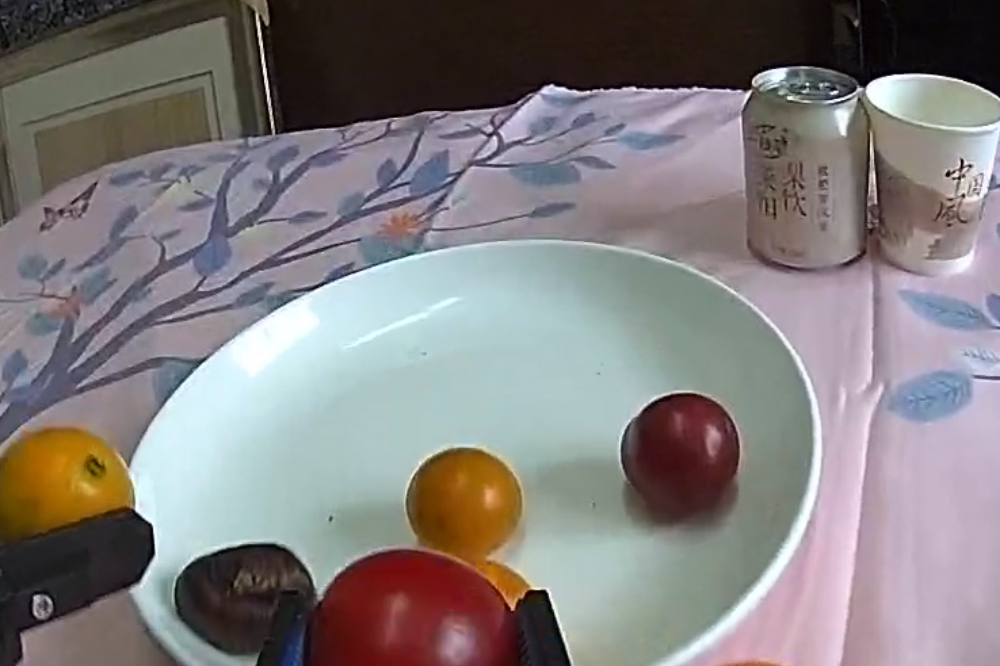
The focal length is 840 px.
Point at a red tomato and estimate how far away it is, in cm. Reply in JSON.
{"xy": [413, 640], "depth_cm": 10.6}
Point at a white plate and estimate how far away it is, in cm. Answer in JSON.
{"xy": [293, 439], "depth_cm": 35.6}
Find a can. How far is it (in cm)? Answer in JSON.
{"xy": [805, 133], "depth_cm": 33.9}
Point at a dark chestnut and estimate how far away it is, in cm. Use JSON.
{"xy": [225, 597], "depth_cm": 25.8}
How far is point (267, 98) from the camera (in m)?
1.190
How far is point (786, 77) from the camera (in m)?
0.363
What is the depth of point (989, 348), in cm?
29.9
